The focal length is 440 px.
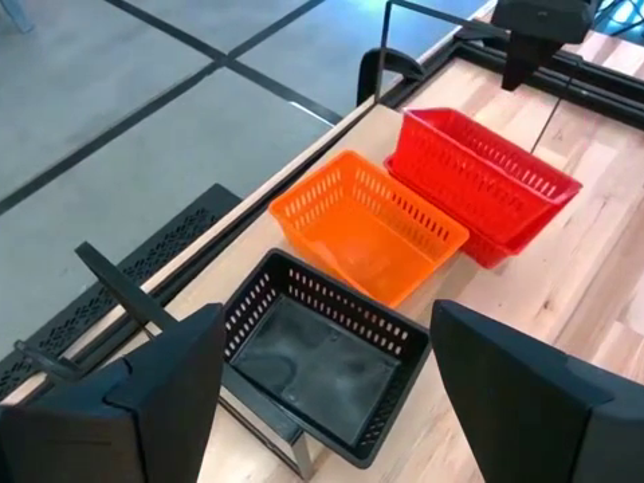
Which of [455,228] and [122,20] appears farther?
[122,20]

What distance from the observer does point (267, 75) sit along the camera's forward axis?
2.122m

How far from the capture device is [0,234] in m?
1.599

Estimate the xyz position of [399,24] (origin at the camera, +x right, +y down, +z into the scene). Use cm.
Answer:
(39.4, -112.3, 229.2)

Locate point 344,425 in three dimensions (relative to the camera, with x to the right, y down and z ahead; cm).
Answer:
(1.8, 15.4, 36.3)

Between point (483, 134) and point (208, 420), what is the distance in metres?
0.444

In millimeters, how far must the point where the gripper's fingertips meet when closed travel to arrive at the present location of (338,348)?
299

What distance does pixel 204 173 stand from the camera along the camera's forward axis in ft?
5.747

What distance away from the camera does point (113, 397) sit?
5.9 centimetres

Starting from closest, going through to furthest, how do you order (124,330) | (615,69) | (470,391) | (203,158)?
(470,391)
(124,330)
(615,69)
(203,158)

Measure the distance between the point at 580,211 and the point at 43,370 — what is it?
615 millimetres

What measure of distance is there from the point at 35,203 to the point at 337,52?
1.576m

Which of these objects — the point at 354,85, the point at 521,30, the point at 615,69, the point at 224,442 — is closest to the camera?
the point at 521,30

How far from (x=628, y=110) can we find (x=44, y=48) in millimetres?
2769

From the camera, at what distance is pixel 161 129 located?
1913 mm

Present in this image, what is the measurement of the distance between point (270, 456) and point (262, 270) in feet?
0.550

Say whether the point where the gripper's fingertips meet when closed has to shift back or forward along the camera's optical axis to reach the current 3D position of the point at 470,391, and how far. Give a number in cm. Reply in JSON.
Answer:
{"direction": "back", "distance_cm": 2.1}

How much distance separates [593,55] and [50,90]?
7.668 feet

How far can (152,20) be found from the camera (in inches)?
97.35

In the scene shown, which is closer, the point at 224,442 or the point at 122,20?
the point at 224,442

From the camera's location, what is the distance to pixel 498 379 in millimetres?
80

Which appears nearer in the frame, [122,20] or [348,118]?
[348,118]

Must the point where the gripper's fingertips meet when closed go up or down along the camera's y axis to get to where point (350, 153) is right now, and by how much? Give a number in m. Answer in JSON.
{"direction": "up", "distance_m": 0.110}

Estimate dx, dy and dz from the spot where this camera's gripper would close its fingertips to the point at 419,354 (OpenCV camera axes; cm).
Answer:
(7.5, 6.9, 23.8)

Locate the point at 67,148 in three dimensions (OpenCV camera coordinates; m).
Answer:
(-1.146, -0.421, 1.865)

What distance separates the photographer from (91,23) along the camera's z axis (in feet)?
8.125

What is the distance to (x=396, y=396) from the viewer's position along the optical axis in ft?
1.072
